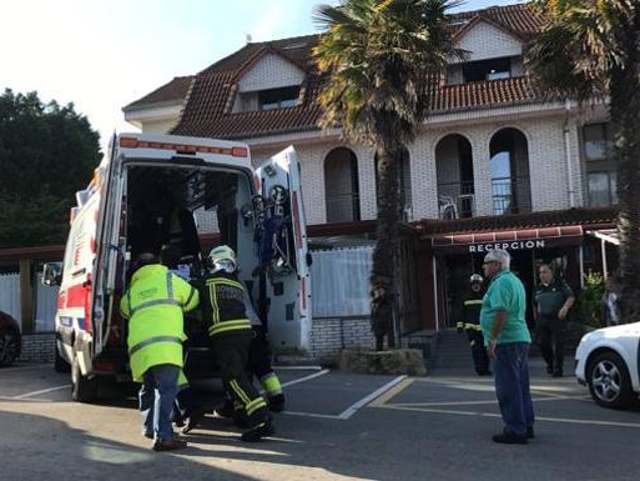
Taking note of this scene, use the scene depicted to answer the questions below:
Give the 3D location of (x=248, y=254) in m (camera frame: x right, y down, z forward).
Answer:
(-0.80, 0.16, 8.20)

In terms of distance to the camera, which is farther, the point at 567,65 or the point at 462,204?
the point at 462,204

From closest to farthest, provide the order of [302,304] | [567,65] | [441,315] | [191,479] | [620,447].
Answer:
1. [191,479]
2. [620,447]
3. [302,304]
4. [567,65]
5. [441,315]

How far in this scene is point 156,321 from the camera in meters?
6.05

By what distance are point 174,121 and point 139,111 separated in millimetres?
1131

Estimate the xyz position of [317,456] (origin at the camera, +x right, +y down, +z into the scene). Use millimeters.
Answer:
(-20, 1766, 5913)

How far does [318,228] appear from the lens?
53.3ft

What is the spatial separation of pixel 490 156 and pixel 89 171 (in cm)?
2108

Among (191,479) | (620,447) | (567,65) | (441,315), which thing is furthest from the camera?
(441,315)

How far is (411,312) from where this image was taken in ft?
55.0

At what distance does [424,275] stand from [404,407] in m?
9.68

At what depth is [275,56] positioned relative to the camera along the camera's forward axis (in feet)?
72.0

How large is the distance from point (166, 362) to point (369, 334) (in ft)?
29.7

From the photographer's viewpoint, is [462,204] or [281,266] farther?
[462,204]

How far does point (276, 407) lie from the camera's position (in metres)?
7.73

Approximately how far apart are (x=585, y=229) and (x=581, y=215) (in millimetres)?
1087

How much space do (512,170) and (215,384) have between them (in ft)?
44.0

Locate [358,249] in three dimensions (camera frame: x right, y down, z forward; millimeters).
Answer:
(821, 185, 15279)

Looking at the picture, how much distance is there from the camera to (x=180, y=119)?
856 inches

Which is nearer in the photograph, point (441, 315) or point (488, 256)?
point (488, 256)

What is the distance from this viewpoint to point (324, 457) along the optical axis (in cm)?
587

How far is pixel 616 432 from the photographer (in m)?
6.90

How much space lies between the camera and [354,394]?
951 centimetres
